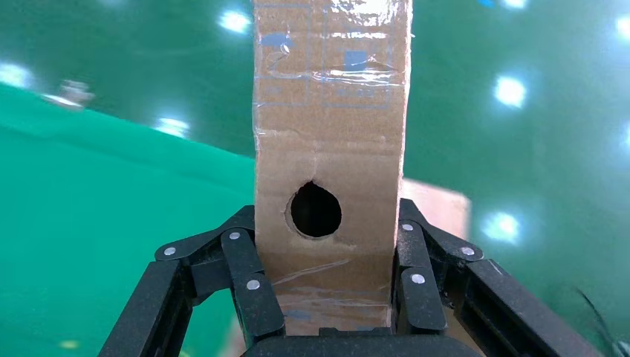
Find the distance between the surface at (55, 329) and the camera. 50.4 cm
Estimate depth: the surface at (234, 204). 57.3 cm
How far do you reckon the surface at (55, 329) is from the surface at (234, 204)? 33.5 cm
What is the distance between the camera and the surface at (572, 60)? 69.7 cm
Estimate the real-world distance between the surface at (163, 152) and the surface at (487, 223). 60.9 cm
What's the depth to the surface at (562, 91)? 67.8 cm
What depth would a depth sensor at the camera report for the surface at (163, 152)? 58.4 cm
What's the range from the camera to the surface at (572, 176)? 63.3 cm
